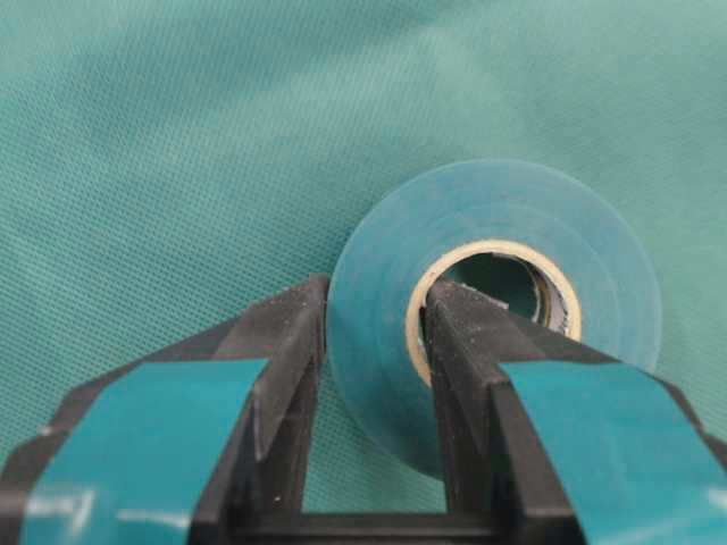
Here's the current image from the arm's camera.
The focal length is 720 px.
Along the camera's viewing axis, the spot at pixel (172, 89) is 7 inches out.
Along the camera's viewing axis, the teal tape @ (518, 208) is 6 inches out.
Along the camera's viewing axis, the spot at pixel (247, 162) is 7 inches out.
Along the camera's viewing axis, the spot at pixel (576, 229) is 6 inches out.
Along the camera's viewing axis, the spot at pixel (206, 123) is 7 inches out.
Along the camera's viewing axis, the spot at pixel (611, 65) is 7 inches out.
